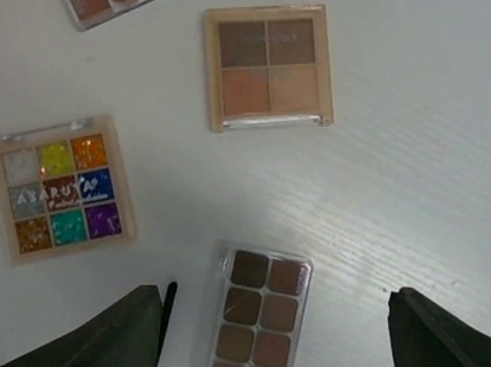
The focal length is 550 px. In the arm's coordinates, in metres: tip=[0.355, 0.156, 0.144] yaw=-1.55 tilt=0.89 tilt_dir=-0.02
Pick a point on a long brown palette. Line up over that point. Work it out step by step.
Long brown palette: at (246, 363)
Where the gripper would land: (262, 264)
Error right in the image: about -0.008 m
Error up in the image: about -0.055 m
Image right, in the arm's axes = (cos(yaw), sin(yaw)) = (cos(-1.55), sin(-1.55)) = (0.021, -1.000)
Image up, in the arm's axes = (-sin(yaw), cos(yaw)) = (1.000, 0.021)
Move = error right * image right + error up * image up = -0.008 * (0.021, -1.000) + (-0.055) * (1.000, 0.021) = (-0.055, 0.007) m
Goal = tip + move = (0.355, 0.156) + (-0.055, 0.007) = (0.300, 0.163) m
Length of the move = sqrt((-0.055)^2 + 0.007^2) = 0.055 m
Lined up before the move (within 0.02 m)? 0.055 >= 0.02, so no
